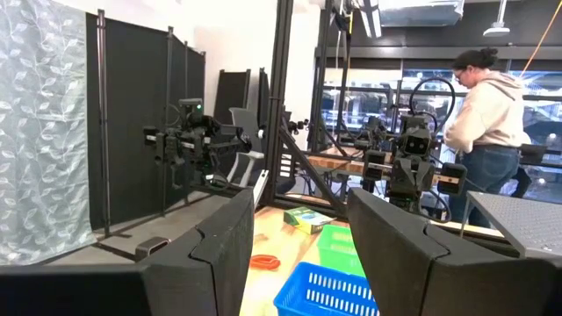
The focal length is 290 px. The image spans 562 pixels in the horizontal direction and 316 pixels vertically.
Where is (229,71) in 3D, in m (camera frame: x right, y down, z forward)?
(-0.493, -0.858, 2.860)

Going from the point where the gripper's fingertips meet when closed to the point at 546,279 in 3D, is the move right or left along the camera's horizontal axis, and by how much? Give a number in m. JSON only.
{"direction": "right", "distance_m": 0.025}

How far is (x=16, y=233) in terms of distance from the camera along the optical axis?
157.8 centimetres

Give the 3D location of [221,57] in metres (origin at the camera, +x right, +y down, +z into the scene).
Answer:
(-0.567, -0.991, 2.833)

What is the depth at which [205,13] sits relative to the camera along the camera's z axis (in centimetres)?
274.0

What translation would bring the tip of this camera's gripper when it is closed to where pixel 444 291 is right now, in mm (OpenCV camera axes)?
(22, 8, -54)

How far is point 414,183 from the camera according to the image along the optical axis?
50.6cm

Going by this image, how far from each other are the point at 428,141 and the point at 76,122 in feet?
6.58

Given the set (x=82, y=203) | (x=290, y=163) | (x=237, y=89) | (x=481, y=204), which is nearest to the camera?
(x=481, y=204)

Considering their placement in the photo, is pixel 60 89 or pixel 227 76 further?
pixel 227 76

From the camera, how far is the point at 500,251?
0.63 meters

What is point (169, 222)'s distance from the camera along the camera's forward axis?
2.45 metres

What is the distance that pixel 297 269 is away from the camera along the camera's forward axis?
1.337ft

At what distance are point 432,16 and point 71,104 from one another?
12.431ft

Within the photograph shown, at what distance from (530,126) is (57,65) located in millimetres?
4502

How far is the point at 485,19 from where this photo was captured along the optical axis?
10.846 ft

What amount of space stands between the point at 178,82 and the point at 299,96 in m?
1.17

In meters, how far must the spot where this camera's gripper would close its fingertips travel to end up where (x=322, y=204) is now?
0.73

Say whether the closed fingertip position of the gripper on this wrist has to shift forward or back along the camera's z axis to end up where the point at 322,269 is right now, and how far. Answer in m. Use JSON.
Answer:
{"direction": "forward", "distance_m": 0.303}

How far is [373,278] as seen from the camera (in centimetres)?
8.6

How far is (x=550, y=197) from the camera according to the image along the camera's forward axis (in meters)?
3.24

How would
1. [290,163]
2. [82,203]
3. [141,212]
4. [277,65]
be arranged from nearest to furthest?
[277,65], [290,163], [82,203], [141,212]

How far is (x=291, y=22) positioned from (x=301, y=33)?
231.5 cm

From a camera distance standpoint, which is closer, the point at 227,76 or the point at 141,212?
the point at 141,212

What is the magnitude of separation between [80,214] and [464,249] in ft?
7.53

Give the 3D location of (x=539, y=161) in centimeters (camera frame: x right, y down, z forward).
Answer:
(300.0, 5.6, 324.9)

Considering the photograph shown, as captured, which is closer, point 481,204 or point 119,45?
point 481,204
